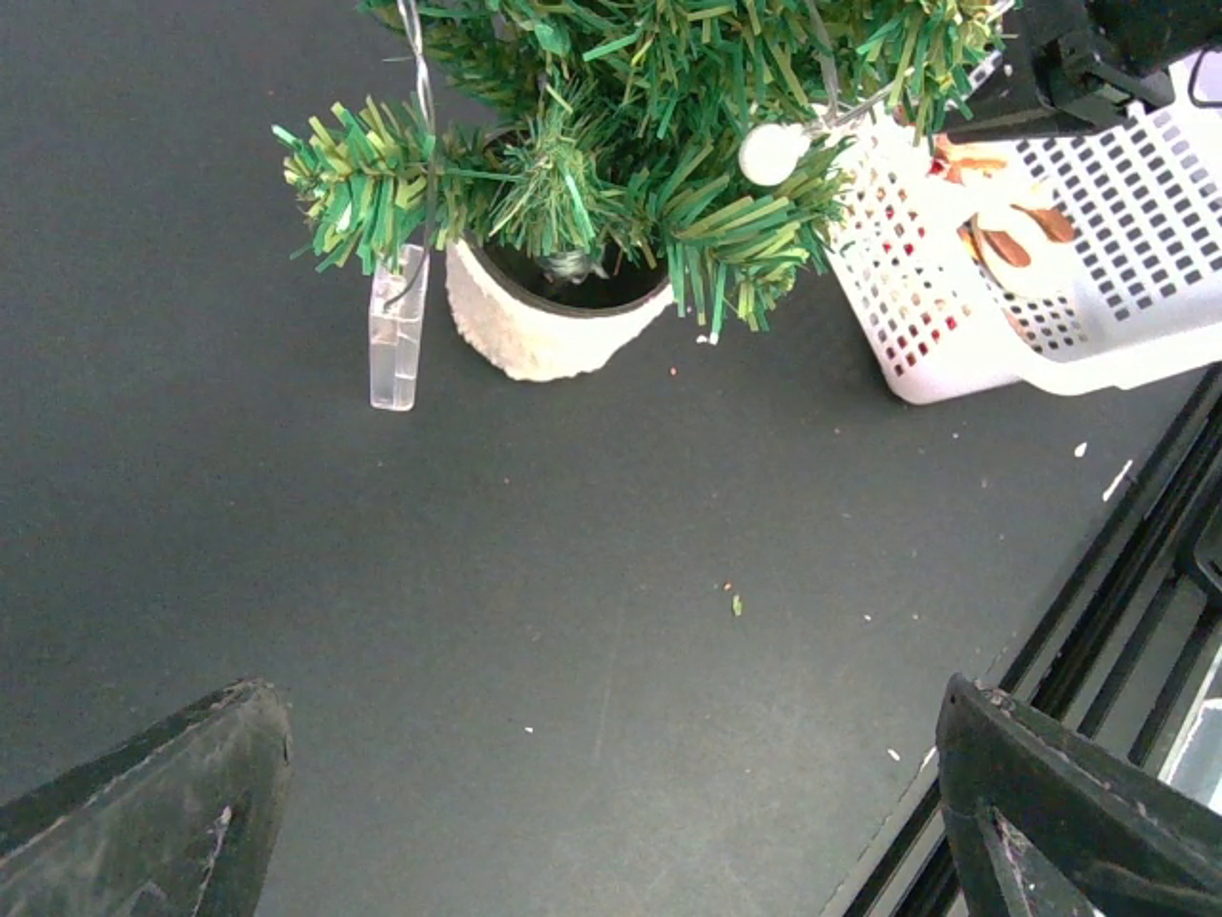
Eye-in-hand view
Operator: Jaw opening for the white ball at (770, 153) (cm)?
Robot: 1.6 centimetres
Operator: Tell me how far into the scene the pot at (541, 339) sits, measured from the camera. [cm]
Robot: 30.6 centimetres
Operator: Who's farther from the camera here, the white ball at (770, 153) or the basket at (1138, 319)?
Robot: The basket
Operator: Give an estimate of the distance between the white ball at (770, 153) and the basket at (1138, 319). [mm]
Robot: 404 millimetres
